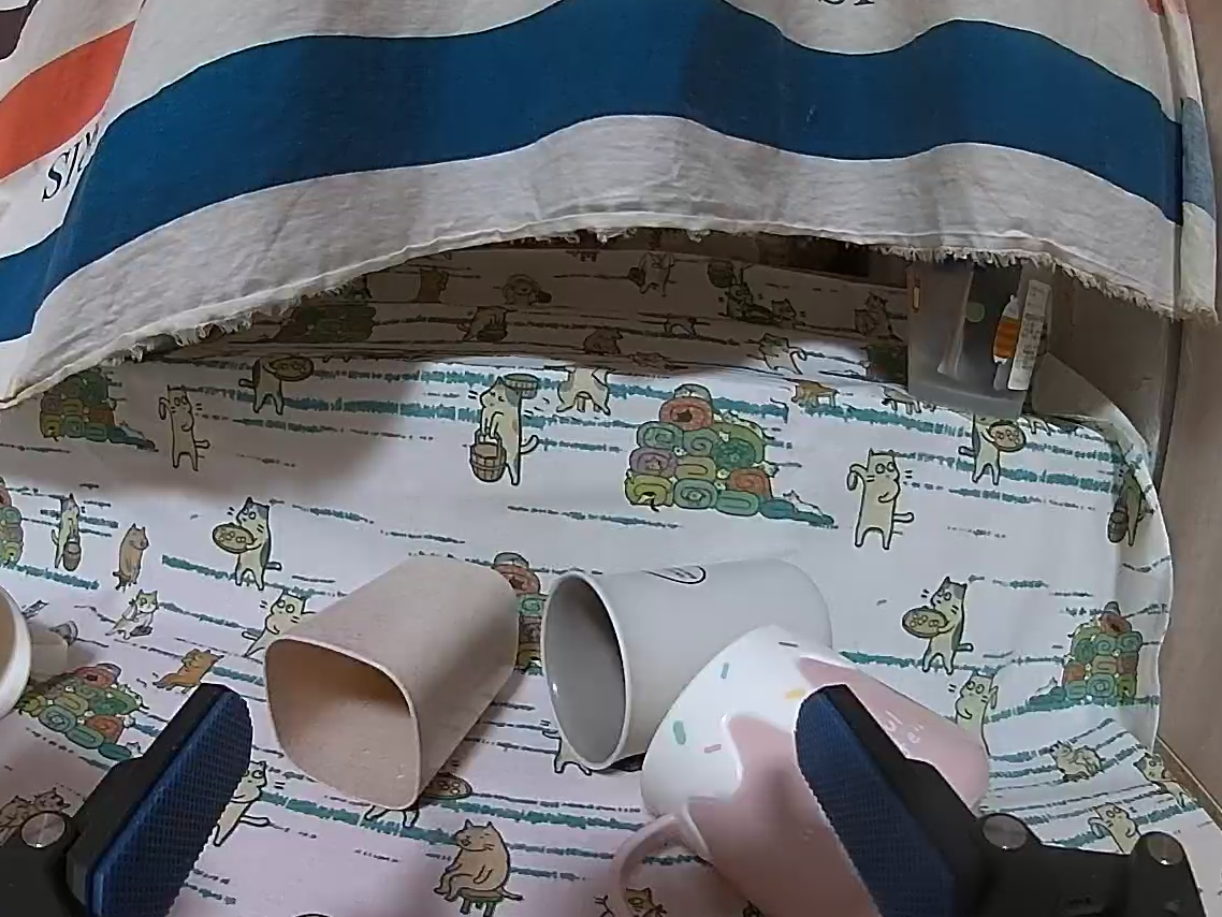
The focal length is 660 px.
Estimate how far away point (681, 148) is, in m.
0.228
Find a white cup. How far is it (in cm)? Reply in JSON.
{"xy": [623, 638], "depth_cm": 22.9}
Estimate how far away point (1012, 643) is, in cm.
29.5
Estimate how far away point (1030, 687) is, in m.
0.293
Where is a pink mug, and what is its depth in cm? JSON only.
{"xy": [725, 788], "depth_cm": 17.2}
